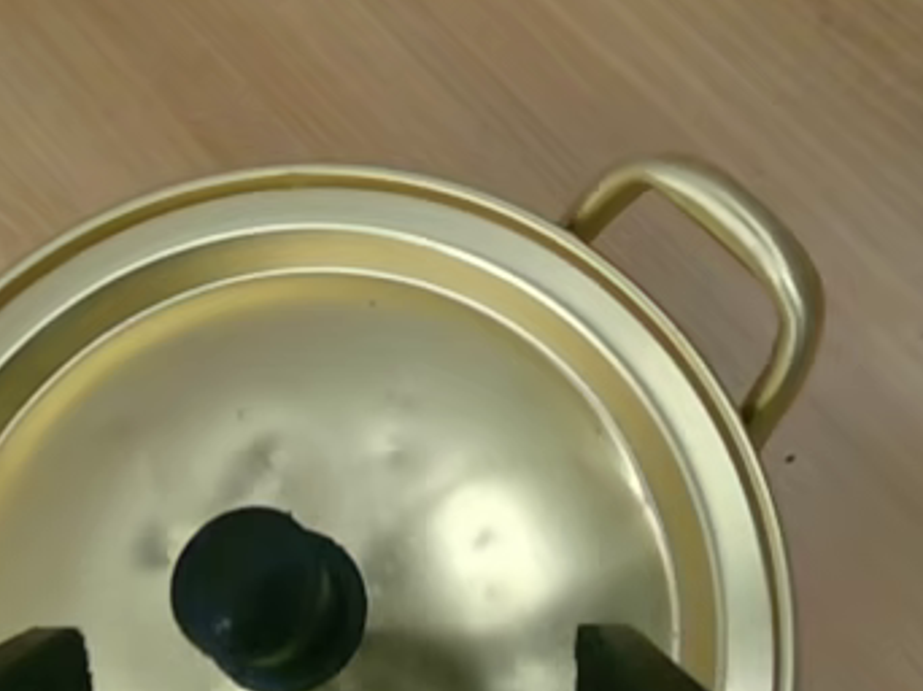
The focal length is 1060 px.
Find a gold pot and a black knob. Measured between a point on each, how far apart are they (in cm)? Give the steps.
Gold pot: pixel (381, 354), depth: about 19.7 cm
Black knob: pixel (268, 595), depth: about 15.3 cm
Gap in the image plane: about 4.0 cm
Depth gap = 19.7 - 15.3 = 4.4 cm
Straight-line distance = sqrt(gap in the image plane^2 + depth gap^2) = sqrt(4.0^2 + 4.4^2) = 5.9 cm
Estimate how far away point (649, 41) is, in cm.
29.7
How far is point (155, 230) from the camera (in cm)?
20.2
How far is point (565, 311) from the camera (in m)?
0.194
